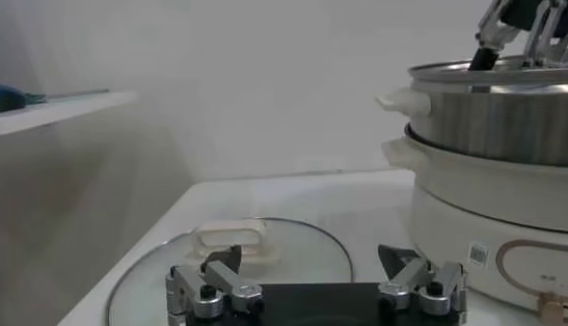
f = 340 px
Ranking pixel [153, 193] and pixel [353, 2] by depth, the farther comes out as pixel [153, 193].
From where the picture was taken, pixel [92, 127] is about 75.8 centimeters away.
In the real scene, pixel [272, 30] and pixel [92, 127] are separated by 44.5 centimeters, point to point.
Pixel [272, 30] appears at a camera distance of 66.7 centimeters.
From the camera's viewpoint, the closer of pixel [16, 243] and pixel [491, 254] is pixel [491, 254].
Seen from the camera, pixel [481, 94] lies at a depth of 27.8 centimeters.
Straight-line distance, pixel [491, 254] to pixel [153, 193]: 69.0 centimeters.
